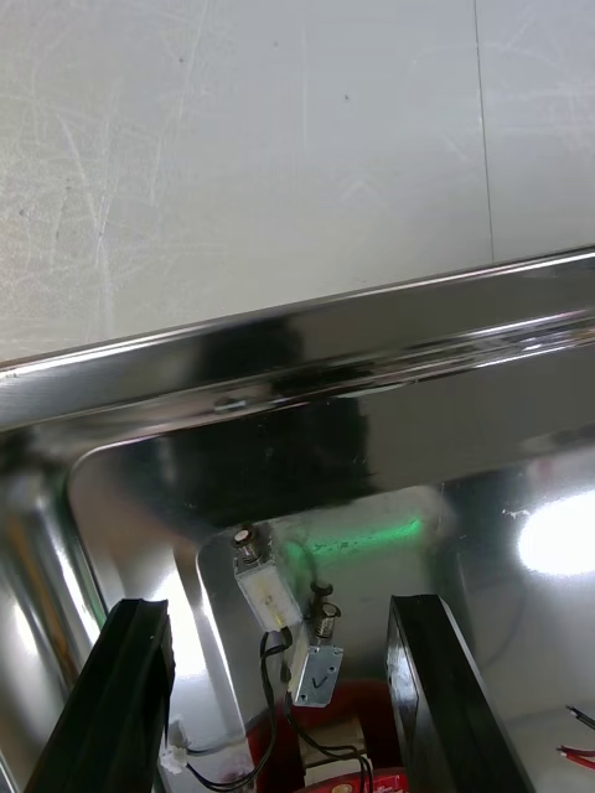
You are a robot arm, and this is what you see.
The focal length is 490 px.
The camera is 12.0 cm above the work surface.
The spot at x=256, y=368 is 3.0 cm above the work surface.
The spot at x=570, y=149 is 0.0 cm above the work surface.
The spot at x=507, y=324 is 3.1 cm above the work surface.
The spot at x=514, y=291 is 3.2 cm above the work surface.
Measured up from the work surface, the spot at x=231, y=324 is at 3.1 cm.
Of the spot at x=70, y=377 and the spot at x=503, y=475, the spot at x=503, y=475 is lower.
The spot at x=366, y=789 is 1.8 cm above the work surface.
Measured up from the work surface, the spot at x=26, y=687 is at 1.8 cm.
